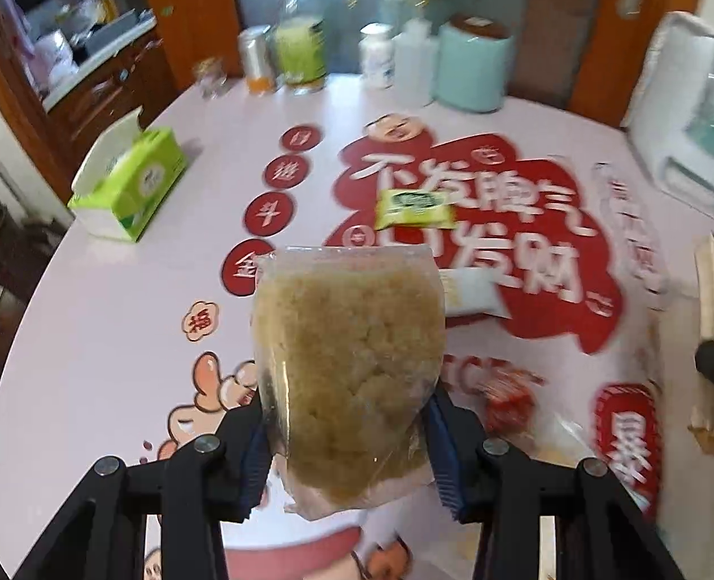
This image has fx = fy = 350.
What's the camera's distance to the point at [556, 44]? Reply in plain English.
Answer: 393 mm, roughly.
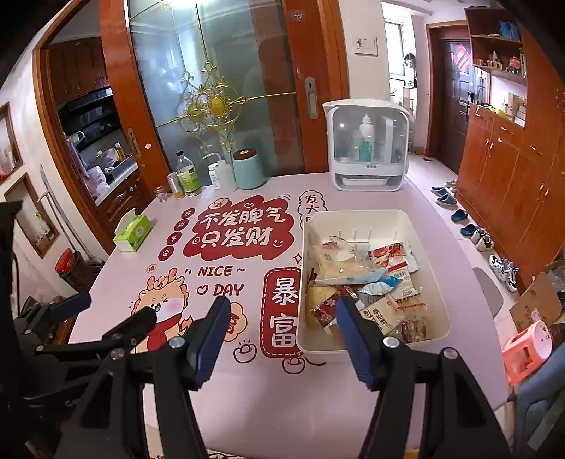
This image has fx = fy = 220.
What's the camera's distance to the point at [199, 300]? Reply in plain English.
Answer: 438 mm, roughly.
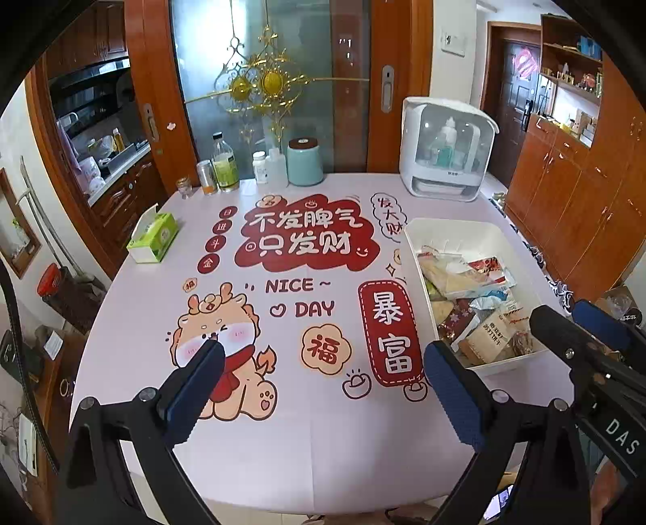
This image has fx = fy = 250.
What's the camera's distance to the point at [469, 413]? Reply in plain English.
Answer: 63 mm, roughly.
